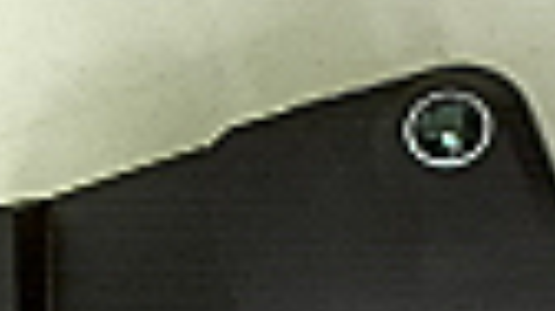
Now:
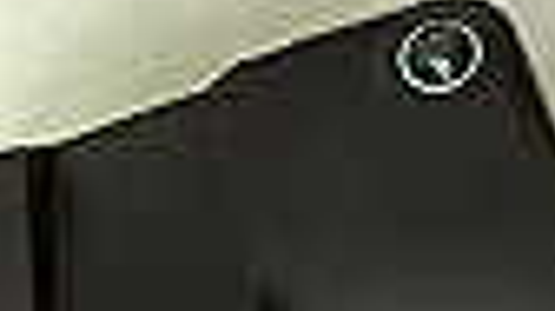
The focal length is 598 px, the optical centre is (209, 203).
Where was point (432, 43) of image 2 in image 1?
[440, 115]
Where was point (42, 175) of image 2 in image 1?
[35, 231]
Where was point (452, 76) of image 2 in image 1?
[463, 149]
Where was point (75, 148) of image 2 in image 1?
[72, 202]
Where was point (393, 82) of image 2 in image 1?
[399, 154]
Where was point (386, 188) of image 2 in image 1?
[392, 267]
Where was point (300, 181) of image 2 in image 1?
[301, 256]
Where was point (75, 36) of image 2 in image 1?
[72, 76]
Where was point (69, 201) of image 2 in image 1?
[60, 261]
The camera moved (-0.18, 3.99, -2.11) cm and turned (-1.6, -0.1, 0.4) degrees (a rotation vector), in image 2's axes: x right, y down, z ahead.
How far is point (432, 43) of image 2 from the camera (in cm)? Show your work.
In image 1: (440, 115)
Lens distortion: small
With the camera's turn undone = (440, 115) rotated by (1.6, 0.1, -0.4) degrees = (442, 96)
Shift in y = 96 - 43 = 53 px
Pixels from centre = 96 - 203 = -107 px
Depth = (focal length * move down - pixels from centre * move ahead) / shift = (598 * 3.99 - (-107) * (-2.11)) / 53 = (2386.02 - 225.77) / 53 = 2160.25 / 53 = 40.8 cm
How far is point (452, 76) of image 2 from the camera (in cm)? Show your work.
In image 1: (463, 149)
Lens distortion: small
With the camera's turn undone = (463, 149) rotated by (1.6, 0.1, -0.4) degrees = (465, 130)
Shift in y = 130 - 76 = 54 px
Pixels from centre = 130 - 203 = -73 px
Depth = (focal length * move down - pixels from centre * move ahead) / shift = (598 * 3.99 - (-73) * (-2.11)) / 54 = (2386.02 - 154.03) / 54 = 2231.99 / 54 = 41.3 cm
